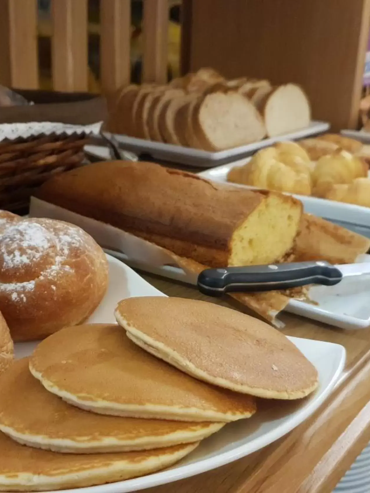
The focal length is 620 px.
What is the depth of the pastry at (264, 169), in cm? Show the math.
Opposite edges: (227, 174), (311, 183)
True size ≈ 12.8 cm
Size in the image = √((311 − 227)² + (183 − 174)²) = 84 px
Distance from the camera = focal length × true size ÷ size in the image = 620 × 12.8 ÷ 84 = 94.5 cm
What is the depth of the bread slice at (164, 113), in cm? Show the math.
Opposite edges: (172, 89), (164, 142)
True size ≈ 10.6 cm
Size in the image = √((172 − 164)² + (142 − 89)²) = 54 px
Distance from the camera = focal length × true size ÷ size in the image = 620 × 10.6 ÷ 54 = 121.7 cm
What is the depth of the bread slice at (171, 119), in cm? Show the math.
Opposite edges: (177, 96), (168, 143)
True size ≈ 9.5 cm
Size in the image = √((177 − 168)² + (143 − 96)²) = 48 px
Distance from the camera = focal length × true size ÷ size in the image = 620 × 9.5 ÷ 48 = 122.7 cm
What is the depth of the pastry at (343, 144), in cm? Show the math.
Opposite edges: (322, 135), (360, 151)
True size ≈ 8.2 cm
Size in the image = √((360 − 322)² + (151 − 135)²) = 41 px
Distance from the camera = focal length × true size ÷ size in the image = 620 × 8.2 ÷ 41 = 124.0 cm
